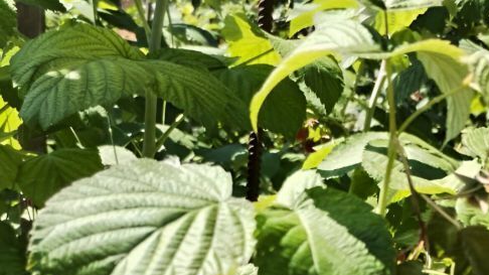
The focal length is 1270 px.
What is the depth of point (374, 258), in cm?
43.8
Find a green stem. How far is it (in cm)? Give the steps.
Position in the image: (389, 145)
Endpoints: (383, 216), (387, 62)
Size in pixels = √((387 - 383)² + (216 - 62)²) = 154 px
Actual size ≈ 5.8 cm
Distance = focal length · actual size / size in pixels = 1270 · 5.8 / 154 = 47.8 cm
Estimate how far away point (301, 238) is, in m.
0.447
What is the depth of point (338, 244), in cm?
44.4
